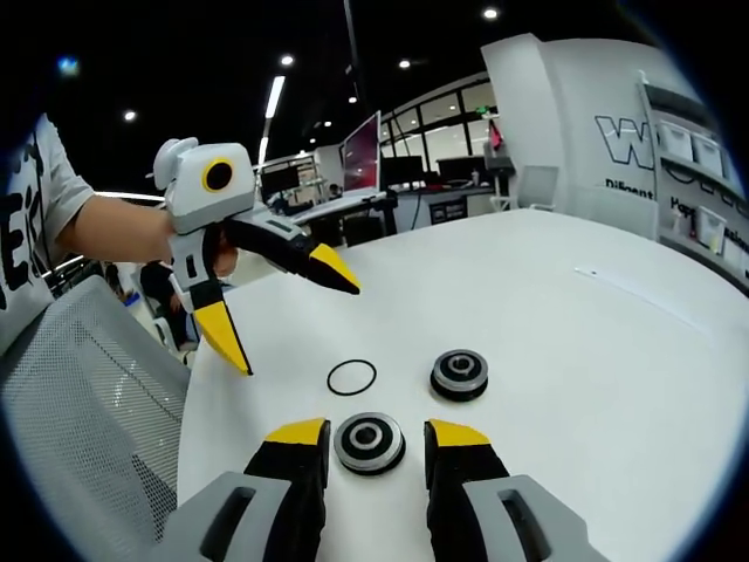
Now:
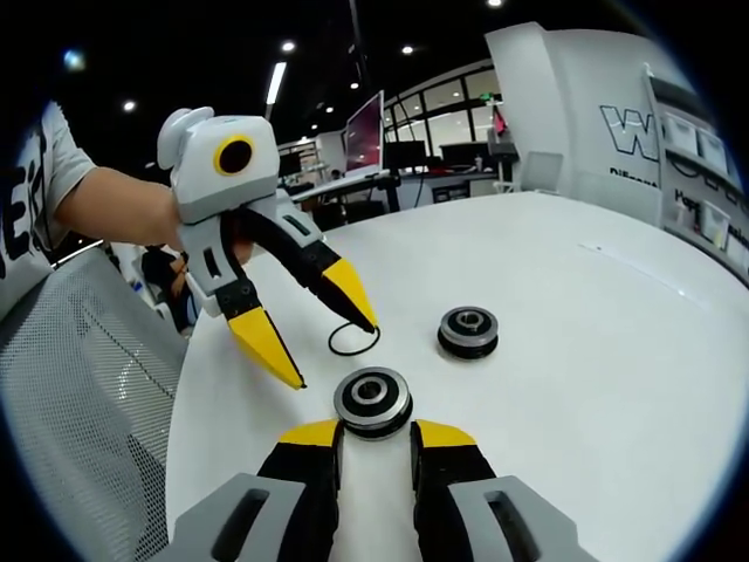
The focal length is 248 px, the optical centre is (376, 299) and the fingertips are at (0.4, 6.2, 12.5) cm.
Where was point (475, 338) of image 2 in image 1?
[466, 384]
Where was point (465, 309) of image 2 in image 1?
[457, 353]
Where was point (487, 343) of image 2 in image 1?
[477, 387]
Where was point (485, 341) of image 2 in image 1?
[475, 385]
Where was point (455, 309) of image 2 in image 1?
[448, 353]
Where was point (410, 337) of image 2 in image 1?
[404, 378]
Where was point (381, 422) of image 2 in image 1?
[377, 465]
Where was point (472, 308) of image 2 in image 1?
[463, 351]
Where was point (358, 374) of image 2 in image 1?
[355, 419]
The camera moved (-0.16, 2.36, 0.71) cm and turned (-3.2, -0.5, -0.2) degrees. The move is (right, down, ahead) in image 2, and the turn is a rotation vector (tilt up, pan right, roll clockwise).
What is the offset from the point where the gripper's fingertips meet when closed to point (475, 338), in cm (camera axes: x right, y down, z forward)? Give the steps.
Same point in image 1: (466, 384)
Lens distortion: too large to triangulate
Depth by eye ≈ 15.1 cm
Right of the camera ≈ 6.4 cm
Down from the camera ≈ 2.6 cm
Offset = (right, down, depth) - fingertips = (6.4, 2.6, 15.1) - (0.4, 6.2, 12.5) = (6.0, -3.6, 2.6) cm
Between the fingers? no
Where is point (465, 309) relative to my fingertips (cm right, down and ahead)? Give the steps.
Same point in image 1: (457, 353)
Lens distortion: small
Without the rotation = (457, 353) rotated by (3.2, 0.5, 0.2) degrees = (458, 339)
Parallax in y = 339 - 309 = 30 px
Pixels from centre = 339 - 299 = 40 px
Depth = (focal length · move down - pixels from centre · move ahead) / parallax = (248 · 2.36 - 40 · 0.71) / 30 = (585.28 - 28.4) / 30 = 556.88 / 30 = 18.6 cm
Right of the camera ≈ 6.9 cm
Down from the camera ≈ 0.8 cm
Offset = (right, down, depth) - fingertips = (6.9, 0.8, 18.6) - (0.4, 6.2, 12.5) = (6.5, -5.4, 6.1) cm
Between the fingers? no
